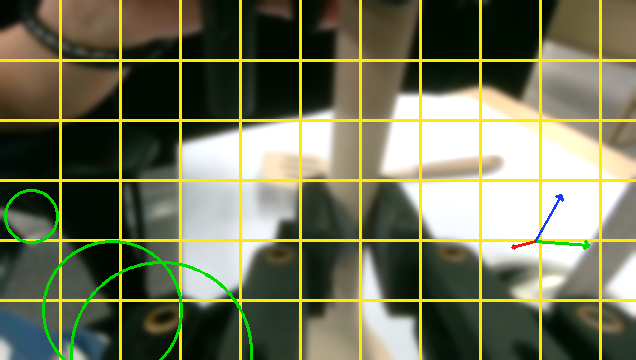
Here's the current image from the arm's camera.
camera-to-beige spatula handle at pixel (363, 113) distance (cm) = 8
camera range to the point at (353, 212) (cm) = 10
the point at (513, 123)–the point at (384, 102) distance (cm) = 52
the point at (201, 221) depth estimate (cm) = 39
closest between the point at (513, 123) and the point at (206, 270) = point at (206, 270)
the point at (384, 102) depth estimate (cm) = 8
